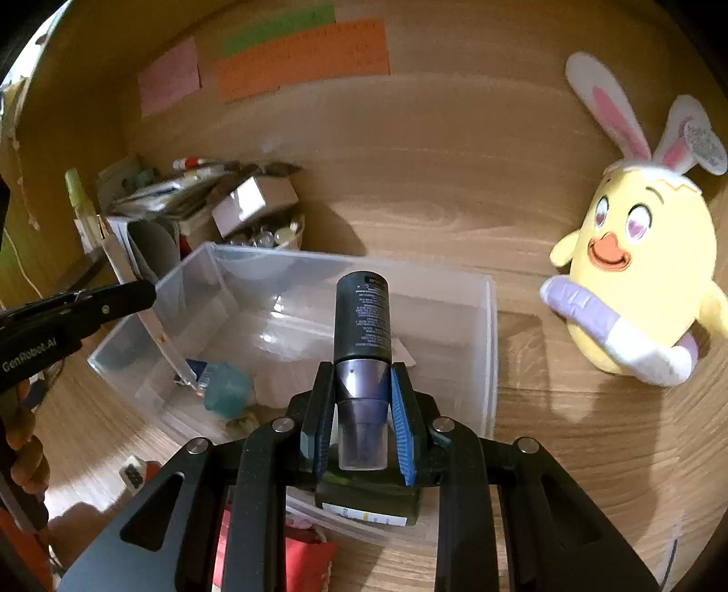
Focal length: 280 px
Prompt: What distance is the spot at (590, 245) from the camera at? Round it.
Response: Looks like 0.16 m.

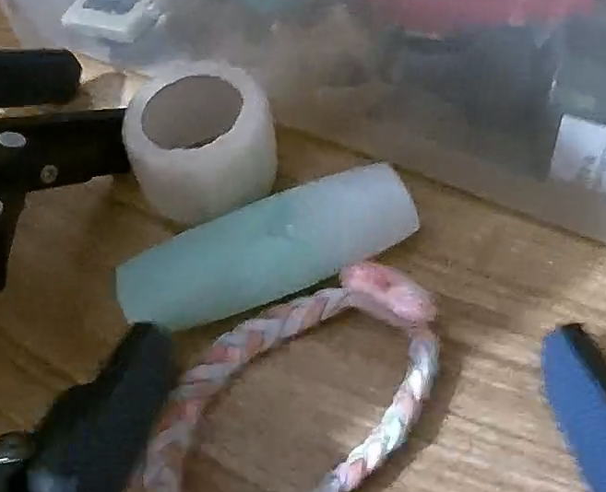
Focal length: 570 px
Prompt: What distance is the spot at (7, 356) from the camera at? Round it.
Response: Looks like 0.13 m.

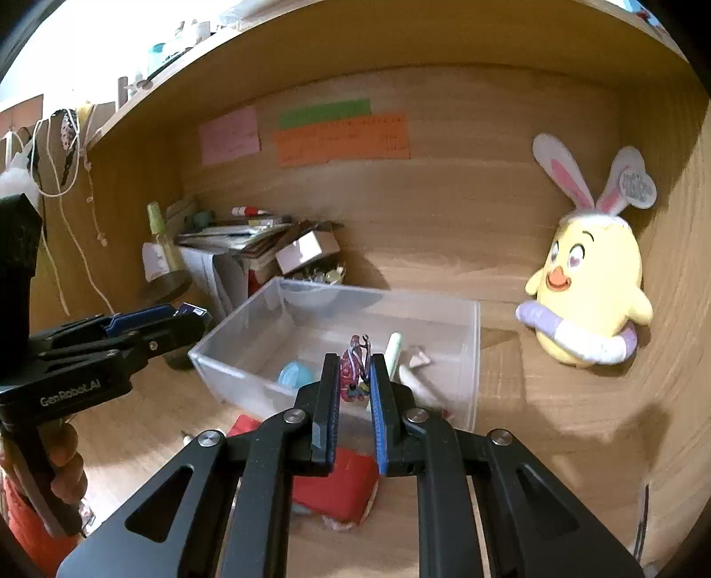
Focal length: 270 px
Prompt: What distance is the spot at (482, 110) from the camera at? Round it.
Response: Looks like 0.26 m.

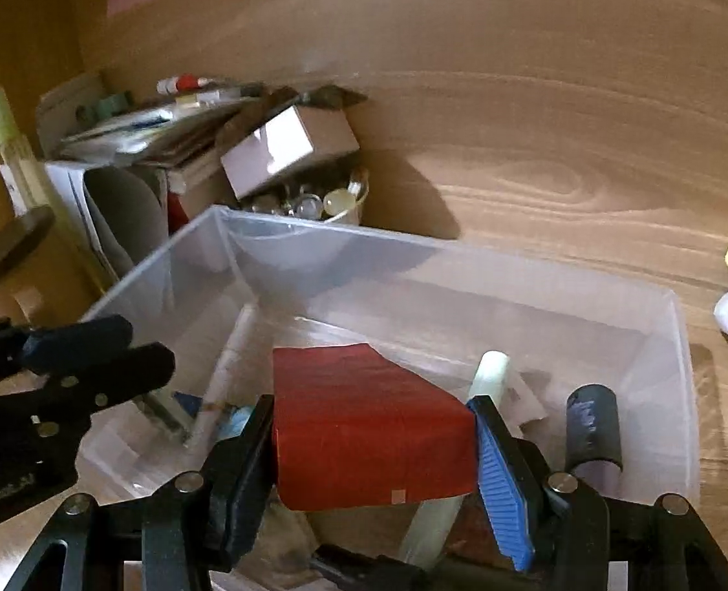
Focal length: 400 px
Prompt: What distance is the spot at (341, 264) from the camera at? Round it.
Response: Looks like 0.21 m.

